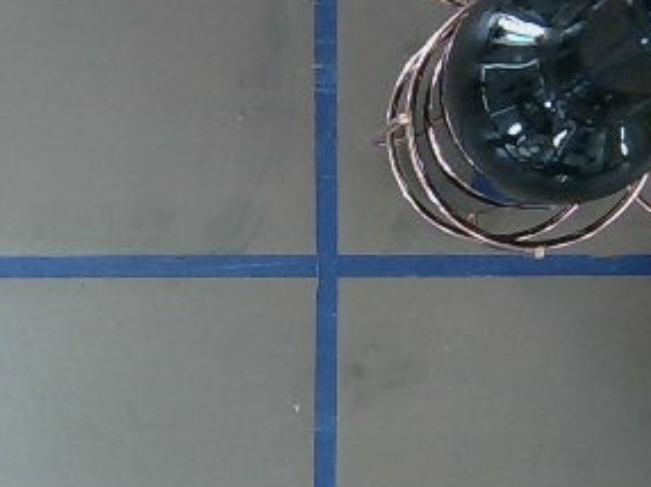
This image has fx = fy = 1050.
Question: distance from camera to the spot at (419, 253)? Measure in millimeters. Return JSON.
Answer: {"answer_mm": 469}

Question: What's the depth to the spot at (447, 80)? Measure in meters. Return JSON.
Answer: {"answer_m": 0.314}

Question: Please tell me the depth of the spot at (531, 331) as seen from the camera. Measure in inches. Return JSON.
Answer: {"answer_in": 18.6}

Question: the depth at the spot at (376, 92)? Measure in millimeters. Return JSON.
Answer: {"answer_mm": 464}

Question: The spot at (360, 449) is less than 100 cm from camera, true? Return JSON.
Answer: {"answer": true}

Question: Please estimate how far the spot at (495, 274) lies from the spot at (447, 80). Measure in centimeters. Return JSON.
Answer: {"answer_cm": 17.3}

